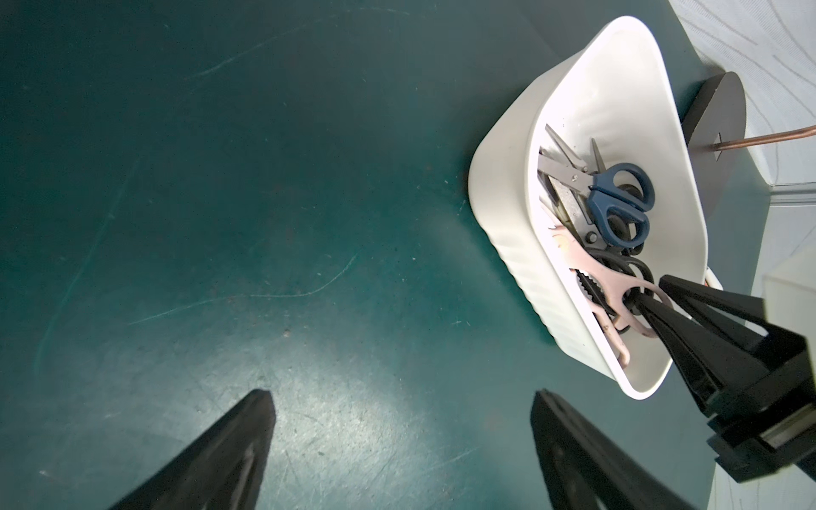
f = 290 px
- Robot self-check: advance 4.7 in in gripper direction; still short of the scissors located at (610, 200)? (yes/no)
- Yes
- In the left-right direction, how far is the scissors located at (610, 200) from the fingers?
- 6.4 in to the right
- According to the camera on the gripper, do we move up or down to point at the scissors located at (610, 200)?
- Up
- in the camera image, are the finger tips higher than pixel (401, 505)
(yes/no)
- Yes
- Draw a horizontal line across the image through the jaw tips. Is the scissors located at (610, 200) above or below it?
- Above
